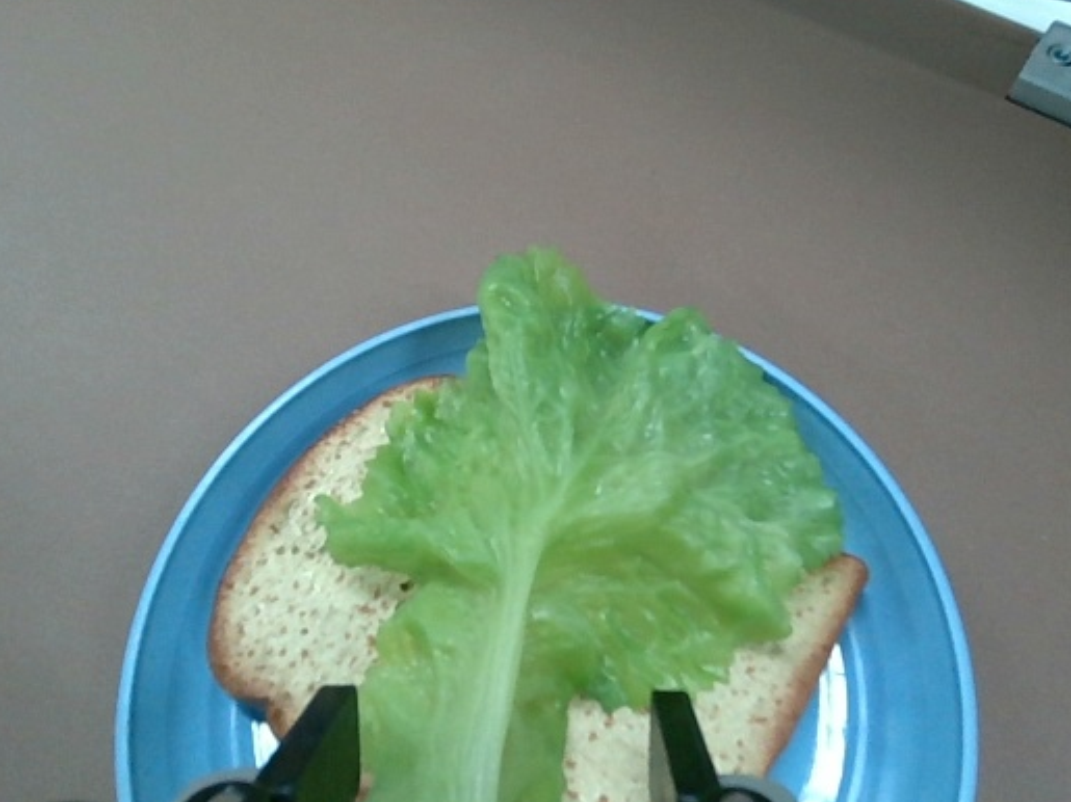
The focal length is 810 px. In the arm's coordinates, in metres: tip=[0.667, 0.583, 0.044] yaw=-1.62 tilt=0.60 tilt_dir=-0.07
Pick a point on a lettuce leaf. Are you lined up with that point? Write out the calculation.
Lettuce leaf: pixel (604, 508)
Spot straight below the gripper: (507, 730)
Offset right in the image ~ 0.021 m
Offset up in the image ~ 0.045 m
Image right, in the arm's axes = (cos(yaw), sin(yaw)) = (cos(-1.62), sin(-1.62)) = (-0.049, -0.999)
Image up, in the arm's axes = (-sin(yaw), cos(yaw)) = (0.999, -0.049)
Move = offset right * image right + offset up * image up = 0.021 * (-0.049, -0.999) + 0.045 * (0.999, -0.049) = (0.044, -0.023) m
Target = tip + move = (0.667, 0.583) + (0.044, -0.023) = (0.711, 0.560) m
Distance to move = sqrt(0.044**2 + (-0.023)**2) = 0.050 m
Lined up (within 0.02 m)? 0.050 >= 0.02, so no
